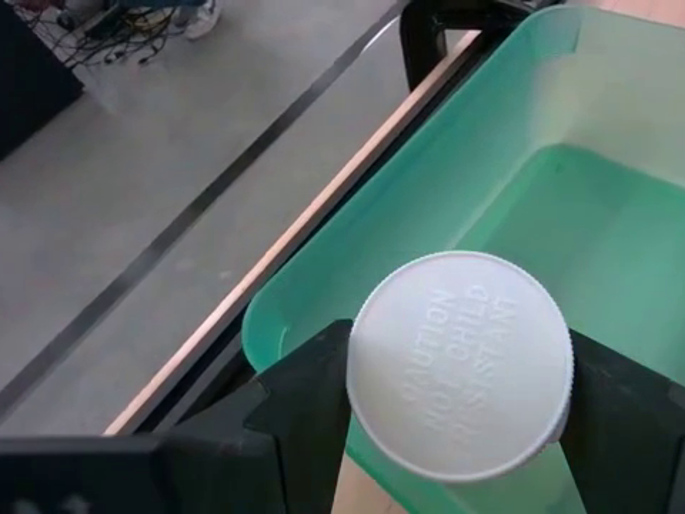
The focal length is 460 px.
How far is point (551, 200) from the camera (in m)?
0.218
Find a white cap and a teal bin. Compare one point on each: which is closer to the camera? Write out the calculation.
White cap: at (461, 351), depth ~ 9.1 cm
Teal bin: at (632, 159), depth ~ 21.4 cm
Compare the depths: 9.1 < 21.4
Closer to the camera: white cap
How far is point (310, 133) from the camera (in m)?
1.555
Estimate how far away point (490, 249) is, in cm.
21.3
